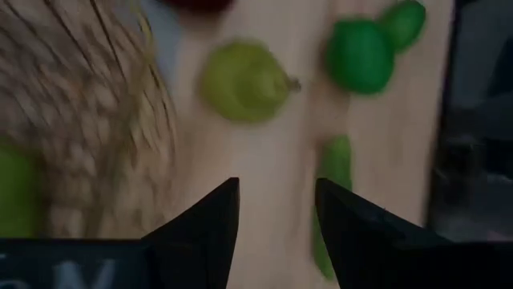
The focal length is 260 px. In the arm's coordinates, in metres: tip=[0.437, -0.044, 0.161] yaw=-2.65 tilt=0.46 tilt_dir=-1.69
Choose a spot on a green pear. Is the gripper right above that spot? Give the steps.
Green pear: at (244, 80)
Spot straight below the gripper: (223, 169)
Error right in the picture ≈ 0.006 m
Error up in the picture ≈ 0.074 m
Picture right, in the arm's axes = (cos(yaw), sin(yaw)) = (cos(-2.65), sin(-2.65)) = (-0.882, -0.472)
Picture up, in the arm's axes = (-sin(yaw), cos(yaw)) = (0.472, -0.882)
Move = error right × picture right + error up × picture up = 0.006 × (-0.882, -0.472) + 0.074 × (0.472, -0.882) = (0.030, -0.068) m
New position = tip + move = (0.437, -0.044) + (0.030, -0.068) = (0.467, -0.112) m
Distance to move = √(0.030² + (-0.068)²) = 0.074 m
Lined up (within 0.02 m)? 0.074 ≥ 0.02, so no
